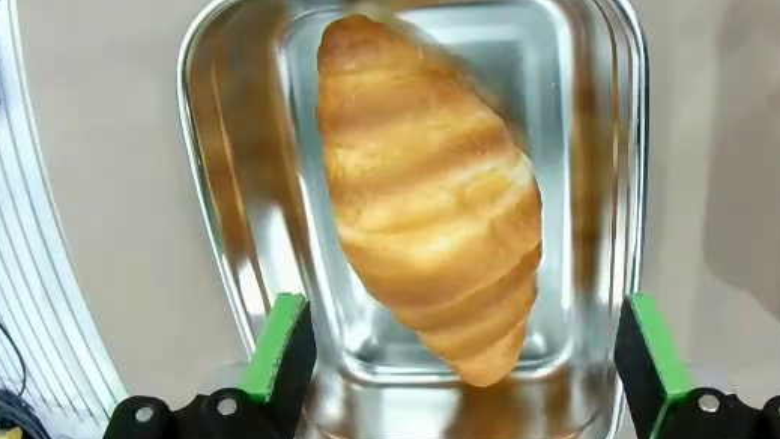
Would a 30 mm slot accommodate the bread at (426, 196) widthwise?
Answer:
nope
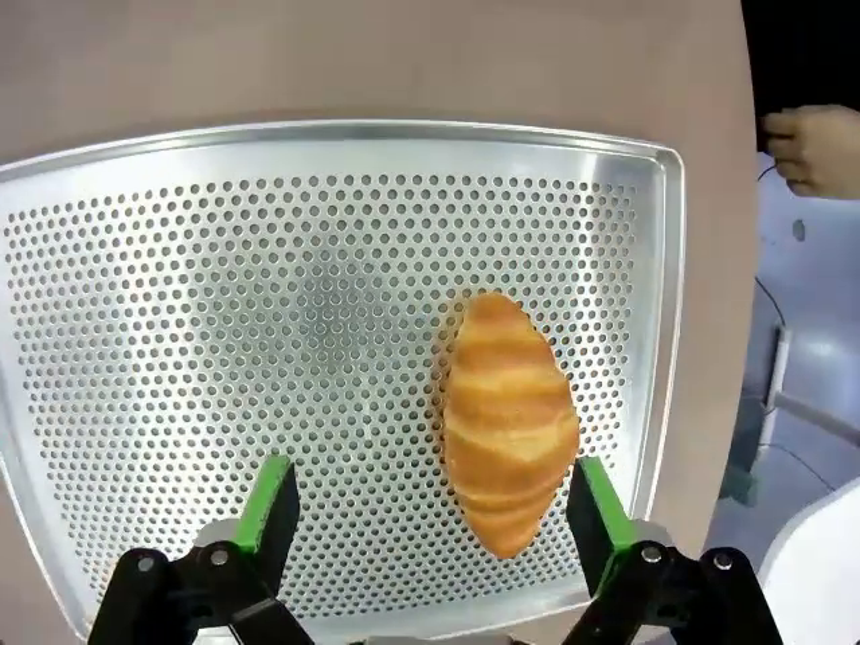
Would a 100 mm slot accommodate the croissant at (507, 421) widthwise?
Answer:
yep
